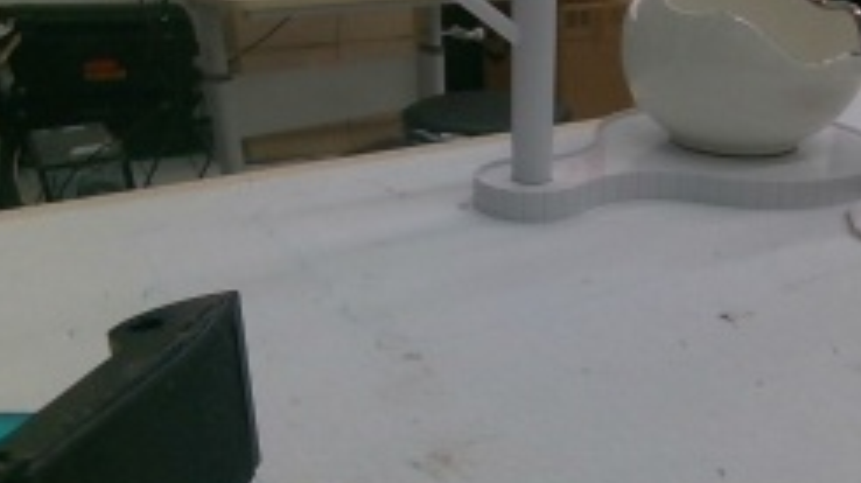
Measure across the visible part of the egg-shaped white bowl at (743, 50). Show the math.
Physical size ≈ 12.2 cm
Edge pixels: (633, 6), (838, 112)
Size in the image = √((838 - 633)² + (112 - 6)²) = 231 px
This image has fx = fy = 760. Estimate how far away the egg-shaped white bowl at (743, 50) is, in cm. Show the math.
Distance from the camera = focal length × physical size / size in the image = 760 × 12.2 / 231 = 40.1 cm
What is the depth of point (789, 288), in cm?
30.1
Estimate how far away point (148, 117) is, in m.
2.25
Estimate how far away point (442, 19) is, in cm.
197.5
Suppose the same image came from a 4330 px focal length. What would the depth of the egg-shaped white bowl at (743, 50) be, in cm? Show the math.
Distance from the camera = focal length × physical size / size in the image = 4330 × 12.2 / 231 = 228.7 cm
